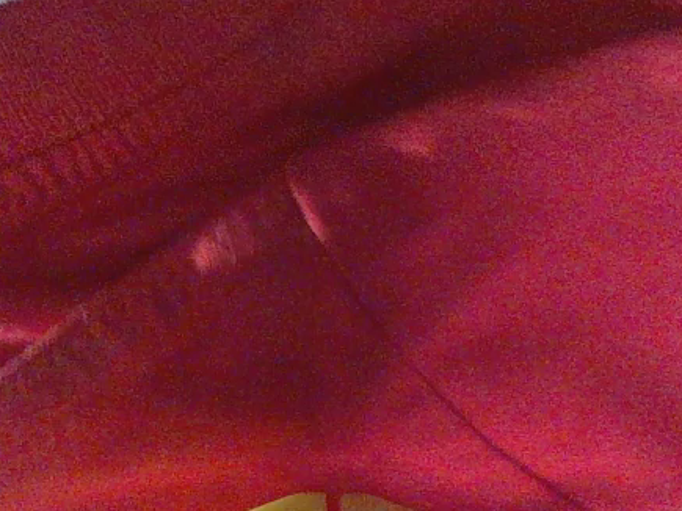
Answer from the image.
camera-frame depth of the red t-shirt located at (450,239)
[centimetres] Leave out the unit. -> 9.3
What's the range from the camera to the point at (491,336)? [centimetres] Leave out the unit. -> 10.1
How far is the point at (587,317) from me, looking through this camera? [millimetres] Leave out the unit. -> 101
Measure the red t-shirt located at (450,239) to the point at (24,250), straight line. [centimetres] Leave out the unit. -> 6.2
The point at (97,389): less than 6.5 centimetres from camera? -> no
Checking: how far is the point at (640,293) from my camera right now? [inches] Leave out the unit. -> 3.9
